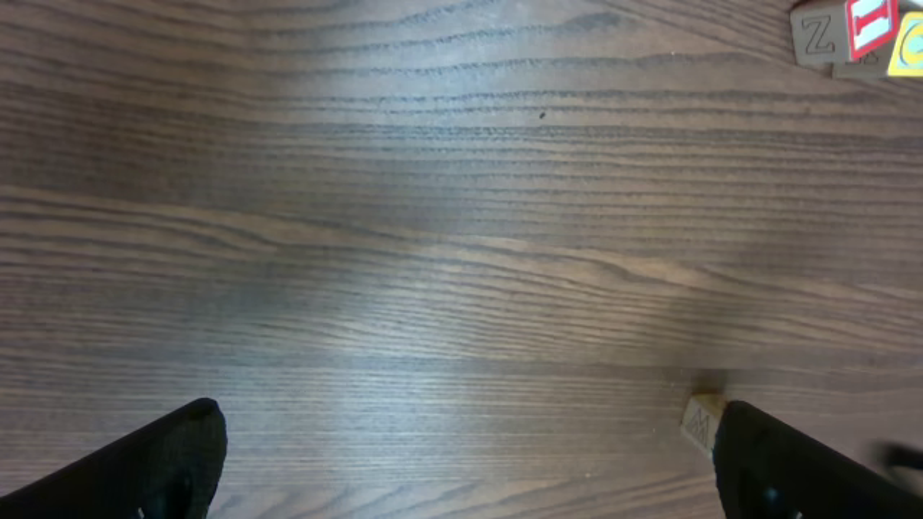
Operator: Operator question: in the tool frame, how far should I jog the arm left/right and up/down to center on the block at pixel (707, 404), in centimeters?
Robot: It's 16.7 centimeters to the right and 15.6 centimeters down in the gripper's frame.
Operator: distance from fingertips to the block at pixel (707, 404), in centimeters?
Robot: I'd put it at 28.7 centimeters.
